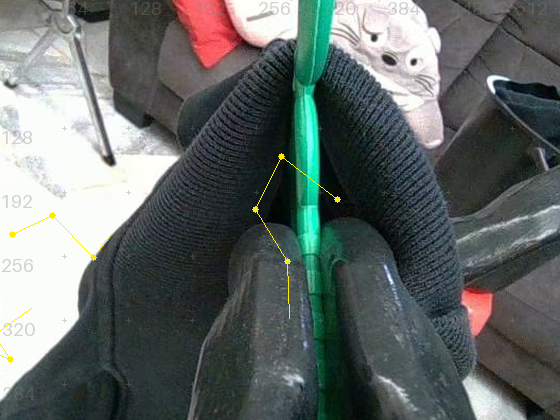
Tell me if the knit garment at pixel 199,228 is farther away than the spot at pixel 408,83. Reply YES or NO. NO
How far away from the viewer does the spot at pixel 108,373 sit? 152 mm
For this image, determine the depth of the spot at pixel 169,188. 109 mm
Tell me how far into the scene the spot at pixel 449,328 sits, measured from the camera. 105 mm
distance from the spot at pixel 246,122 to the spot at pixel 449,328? 71 mm
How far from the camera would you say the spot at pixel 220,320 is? 67 mm
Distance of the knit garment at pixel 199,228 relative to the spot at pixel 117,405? 91 mm
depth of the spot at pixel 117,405 158 mm
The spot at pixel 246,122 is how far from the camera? 101 mm
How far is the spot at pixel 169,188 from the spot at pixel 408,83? 1070 mm
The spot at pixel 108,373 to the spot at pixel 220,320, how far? 108 mm
